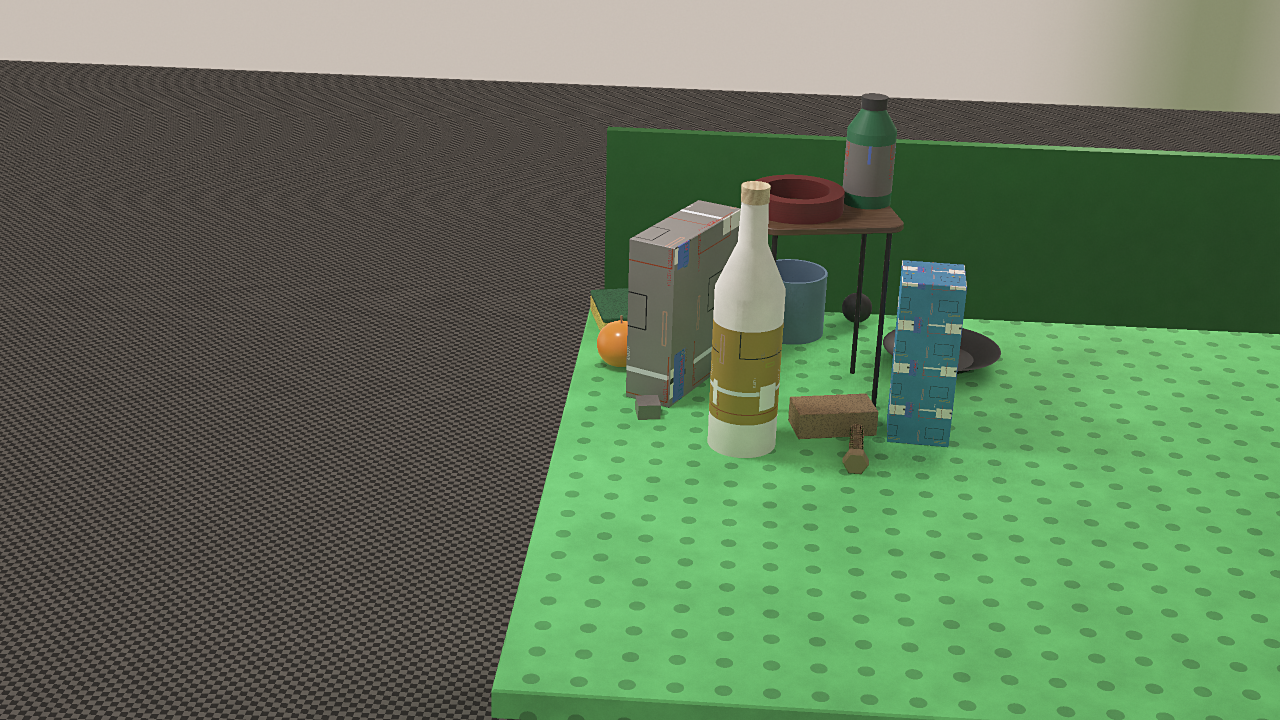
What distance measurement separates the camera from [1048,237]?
2438mm

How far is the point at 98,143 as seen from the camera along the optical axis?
5.555m

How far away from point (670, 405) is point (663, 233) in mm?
202

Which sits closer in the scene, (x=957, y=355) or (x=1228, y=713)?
(x=1228, y=713)

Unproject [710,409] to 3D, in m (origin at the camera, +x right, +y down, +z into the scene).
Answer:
(0.078, 0.055, 1.775)

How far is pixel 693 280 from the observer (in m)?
1.857

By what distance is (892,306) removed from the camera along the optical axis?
8.204 ft

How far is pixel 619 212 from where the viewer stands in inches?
97.20

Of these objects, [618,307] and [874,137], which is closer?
[874,137]

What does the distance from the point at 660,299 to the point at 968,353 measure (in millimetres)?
448

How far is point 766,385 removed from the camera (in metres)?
1.738

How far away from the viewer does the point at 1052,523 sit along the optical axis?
165.2cm

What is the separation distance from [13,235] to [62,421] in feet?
4.318

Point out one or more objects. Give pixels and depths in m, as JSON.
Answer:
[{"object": "box", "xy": [926, 353], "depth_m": 1.762}]

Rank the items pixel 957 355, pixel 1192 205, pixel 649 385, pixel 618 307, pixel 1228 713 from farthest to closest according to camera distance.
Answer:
pixel 1192 205
pixel 618 307
pixel 649 385
pixel 957 355
pixel 1228 713

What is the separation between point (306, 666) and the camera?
9.083 feet

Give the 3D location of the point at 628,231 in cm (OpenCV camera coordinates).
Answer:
(-1.8, -19.8, 248.0)

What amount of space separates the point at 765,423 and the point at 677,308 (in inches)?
6.99
